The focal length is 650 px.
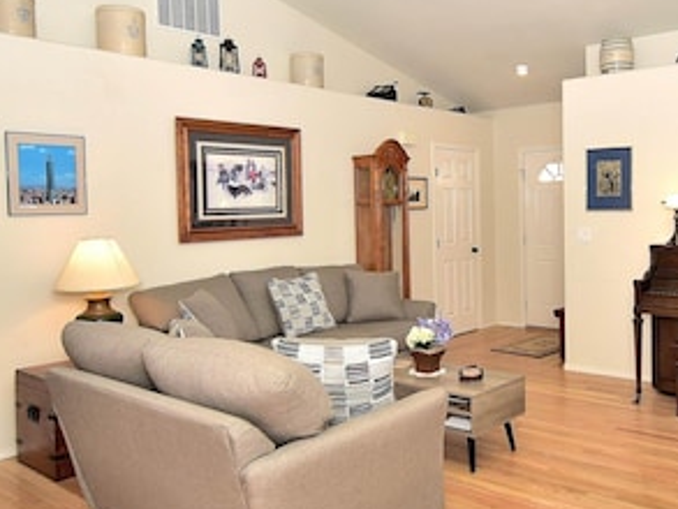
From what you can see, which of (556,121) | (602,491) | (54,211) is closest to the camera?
(602,491)

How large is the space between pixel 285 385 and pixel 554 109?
18.6ft

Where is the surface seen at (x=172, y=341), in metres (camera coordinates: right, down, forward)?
(-0.59, 0.32, 2.66)

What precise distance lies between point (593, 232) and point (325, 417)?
3551 millimetres

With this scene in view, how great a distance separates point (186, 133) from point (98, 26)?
0.89 metres

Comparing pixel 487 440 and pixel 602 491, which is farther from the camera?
pixel 487 440

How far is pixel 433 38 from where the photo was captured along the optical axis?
235 inches

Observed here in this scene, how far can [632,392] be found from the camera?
15.0 feet

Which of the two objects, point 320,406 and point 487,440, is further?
point 487,440

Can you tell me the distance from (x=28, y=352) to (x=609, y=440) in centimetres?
352

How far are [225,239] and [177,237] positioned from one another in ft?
1.30

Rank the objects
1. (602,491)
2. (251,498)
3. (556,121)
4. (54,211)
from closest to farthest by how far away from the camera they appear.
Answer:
(251,498)
(602,491)
(54,211)
(556,121)

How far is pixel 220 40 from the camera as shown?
220 inches

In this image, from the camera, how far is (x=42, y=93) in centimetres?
439

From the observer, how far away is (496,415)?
3439 mm

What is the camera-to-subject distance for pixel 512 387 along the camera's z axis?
3534 mm

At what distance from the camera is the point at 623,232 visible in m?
4.91

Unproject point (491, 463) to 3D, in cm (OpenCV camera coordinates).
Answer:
(84, 113, 352)

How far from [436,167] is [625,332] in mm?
2741

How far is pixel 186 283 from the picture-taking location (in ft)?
16.3

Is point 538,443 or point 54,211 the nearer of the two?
point 538,443

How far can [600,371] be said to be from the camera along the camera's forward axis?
5094 millimetres

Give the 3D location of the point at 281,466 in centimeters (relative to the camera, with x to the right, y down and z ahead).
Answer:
(-16, 66, 218)
